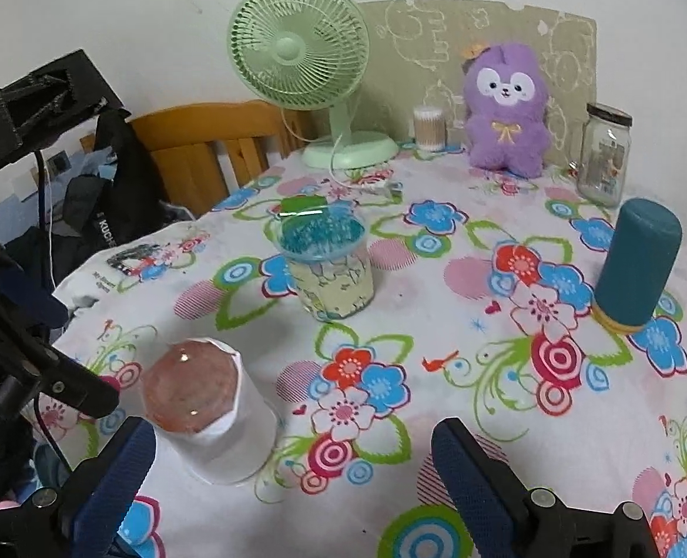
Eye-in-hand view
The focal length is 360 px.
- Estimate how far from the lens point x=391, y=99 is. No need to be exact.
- Somewhere near 25 in.
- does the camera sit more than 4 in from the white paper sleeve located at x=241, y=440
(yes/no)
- yes
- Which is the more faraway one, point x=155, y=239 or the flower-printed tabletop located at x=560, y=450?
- That's point x=155, y=239.
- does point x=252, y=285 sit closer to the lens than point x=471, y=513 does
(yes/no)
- no
